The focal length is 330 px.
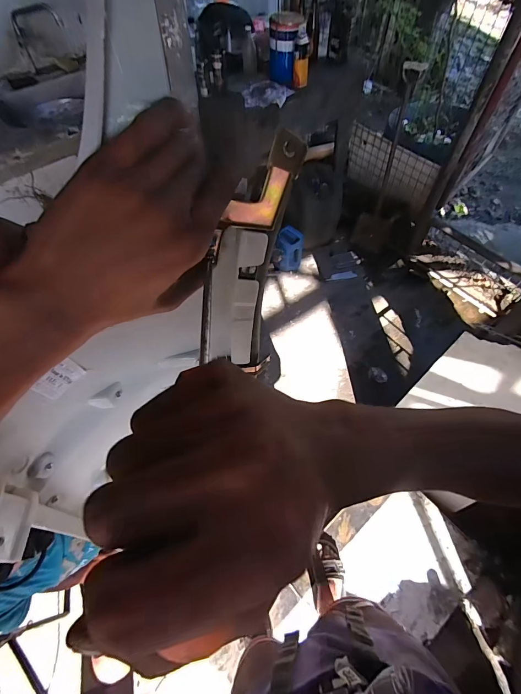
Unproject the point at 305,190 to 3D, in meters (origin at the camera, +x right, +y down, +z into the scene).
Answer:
(0.240, -0.829, 1.767)

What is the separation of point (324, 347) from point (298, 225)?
0.674 meters

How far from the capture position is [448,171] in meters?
1.569

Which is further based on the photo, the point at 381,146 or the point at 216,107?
the point at 381,146

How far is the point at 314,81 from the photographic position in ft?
4.806

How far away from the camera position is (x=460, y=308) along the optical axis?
1.845 metres

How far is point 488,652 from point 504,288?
151.4 centimetres

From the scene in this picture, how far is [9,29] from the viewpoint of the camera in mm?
1323

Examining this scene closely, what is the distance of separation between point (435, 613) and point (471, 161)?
208.5cm

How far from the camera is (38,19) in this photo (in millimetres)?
1341

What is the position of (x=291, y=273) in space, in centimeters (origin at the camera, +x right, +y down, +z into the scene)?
(17.8, -43.2, 194.8)

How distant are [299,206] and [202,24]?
0.821 metres

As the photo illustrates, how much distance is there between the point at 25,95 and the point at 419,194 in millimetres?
1893

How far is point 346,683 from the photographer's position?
1.281ft

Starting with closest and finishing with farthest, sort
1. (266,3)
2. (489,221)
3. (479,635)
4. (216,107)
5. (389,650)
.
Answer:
1. (389,650)
2. (479,635)
3. (216,107)
4. (266,3)
5. (489,221)

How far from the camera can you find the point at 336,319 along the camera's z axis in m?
1.881

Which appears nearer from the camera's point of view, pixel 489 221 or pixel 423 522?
pixel 423 522

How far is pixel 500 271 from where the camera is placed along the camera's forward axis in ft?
5.369

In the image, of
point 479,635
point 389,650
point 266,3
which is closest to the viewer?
point 389,650

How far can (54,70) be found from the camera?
57.24 inches

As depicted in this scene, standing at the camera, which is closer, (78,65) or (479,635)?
(479,635)

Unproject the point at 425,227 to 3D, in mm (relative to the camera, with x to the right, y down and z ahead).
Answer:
(909, -655, 1835)
